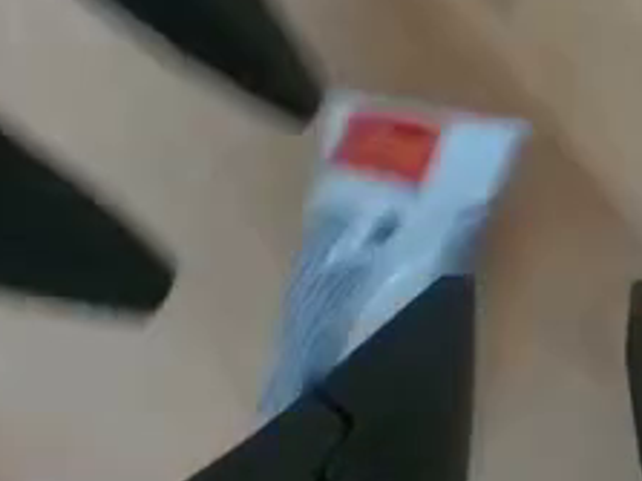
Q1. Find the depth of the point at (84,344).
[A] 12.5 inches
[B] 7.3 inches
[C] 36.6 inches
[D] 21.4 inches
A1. B

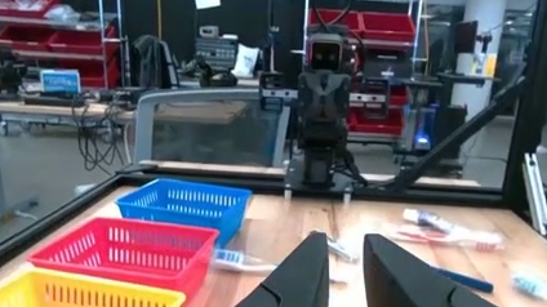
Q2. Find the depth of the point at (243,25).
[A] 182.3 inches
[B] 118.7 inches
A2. A

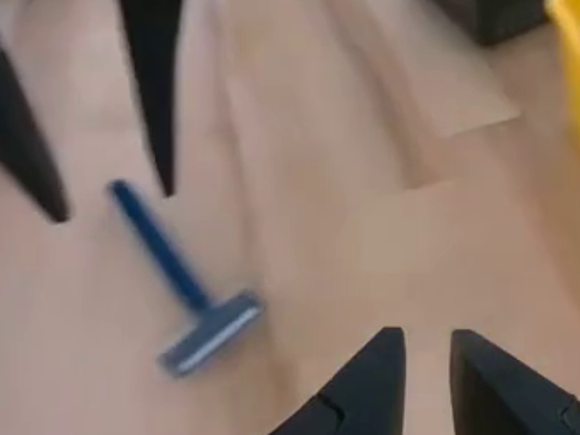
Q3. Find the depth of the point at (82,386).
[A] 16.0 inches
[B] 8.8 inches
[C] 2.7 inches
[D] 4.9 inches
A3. B

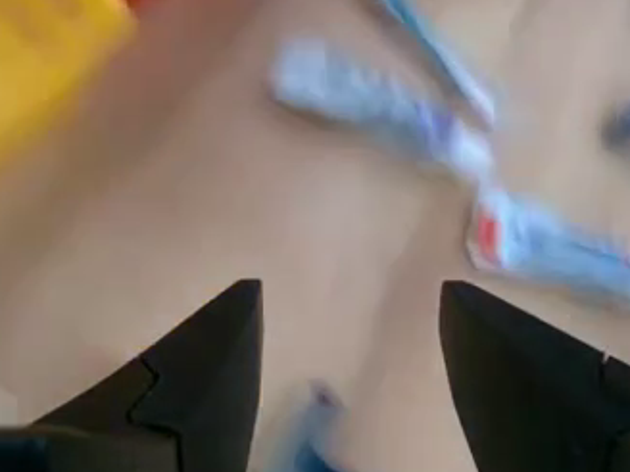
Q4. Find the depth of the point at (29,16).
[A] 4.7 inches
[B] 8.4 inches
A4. B

